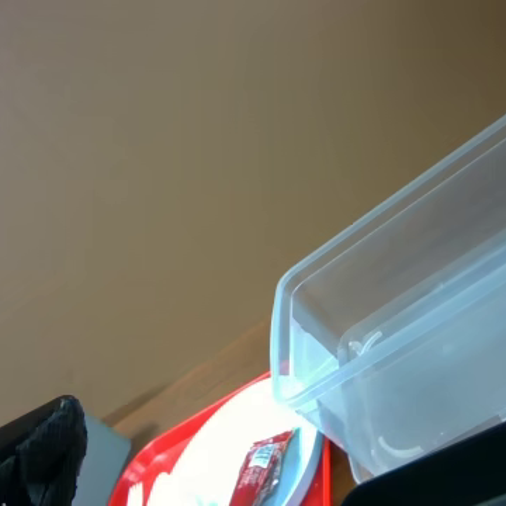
* **sideways alignment to the red sauce packet at pixel column 259, row 471:** left: 3.7 cm
* **Vertical TCP aim correction toward the red sauce packet at pixel column 259, row 471 (wrist cam):** down
* **forward end effector travel left to the red sauce packet at pixel column 259, row 471:** 19.0 cm
